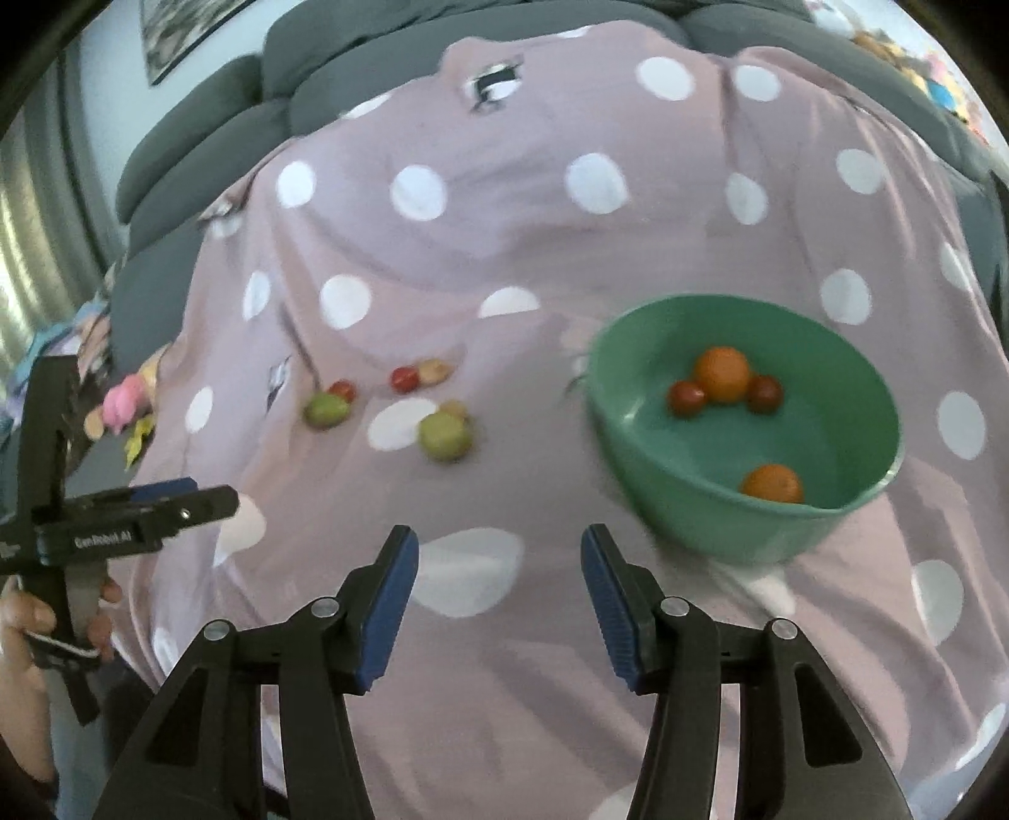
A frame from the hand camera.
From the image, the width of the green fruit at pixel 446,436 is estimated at 40 mm.
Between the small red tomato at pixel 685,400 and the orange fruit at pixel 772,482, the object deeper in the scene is the small red tomato.
